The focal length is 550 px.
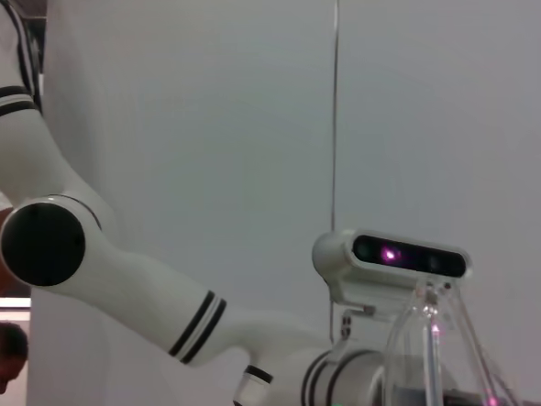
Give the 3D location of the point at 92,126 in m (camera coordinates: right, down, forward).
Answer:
(-0.221, -0.095, 0.694)

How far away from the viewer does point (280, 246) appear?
2.274 feet

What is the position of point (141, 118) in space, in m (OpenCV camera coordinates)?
(-0.161, -0.106, 0.697)

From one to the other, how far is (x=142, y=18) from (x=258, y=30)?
0.147m

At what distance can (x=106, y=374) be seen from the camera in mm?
673

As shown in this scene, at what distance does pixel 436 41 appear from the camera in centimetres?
72.3

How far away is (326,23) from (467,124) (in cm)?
22.3

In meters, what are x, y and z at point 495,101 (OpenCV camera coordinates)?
(0.292, -0.132, 0.722)

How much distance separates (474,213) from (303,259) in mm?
228

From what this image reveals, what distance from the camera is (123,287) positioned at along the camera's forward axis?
0.421m

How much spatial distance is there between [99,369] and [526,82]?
25.55 inches

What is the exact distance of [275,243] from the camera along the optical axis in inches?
27.28

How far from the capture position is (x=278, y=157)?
0.700m

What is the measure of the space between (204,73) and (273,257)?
24.9cm

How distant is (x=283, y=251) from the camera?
2.273 ft

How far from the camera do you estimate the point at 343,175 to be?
0.703m

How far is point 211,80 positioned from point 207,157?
9.9 cm

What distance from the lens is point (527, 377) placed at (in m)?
0.703
